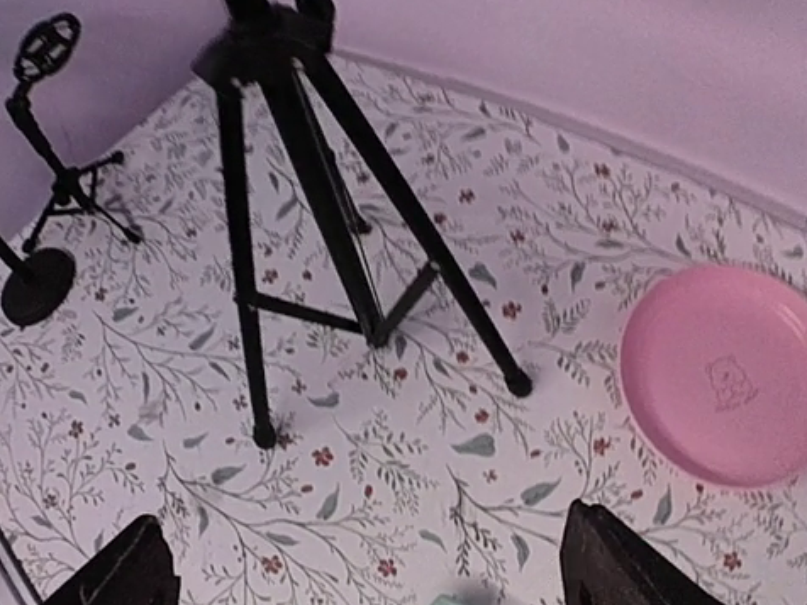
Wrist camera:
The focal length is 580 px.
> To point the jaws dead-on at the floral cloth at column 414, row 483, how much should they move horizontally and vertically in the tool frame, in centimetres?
Right 3.9 centimetres; down 24.6 centimetres.
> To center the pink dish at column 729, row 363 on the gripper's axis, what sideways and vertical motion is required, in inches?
Right 11.7 inches; down 6.5 inches.
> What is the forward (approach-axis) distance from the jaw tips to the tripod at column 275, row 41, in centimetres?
20.8 centimetres.
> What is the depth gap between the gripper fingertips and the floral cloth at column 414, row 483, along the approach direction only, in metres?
0.235 metres.
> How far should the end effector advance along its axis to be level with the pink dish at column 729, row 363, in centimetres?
25.7 centimetres.
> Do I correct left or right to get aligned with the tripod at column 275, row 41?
Left.
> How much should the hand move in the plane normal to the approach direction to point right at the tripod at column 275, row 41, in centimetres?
Left 4.0 centimetres; up 6.7 centimetres.
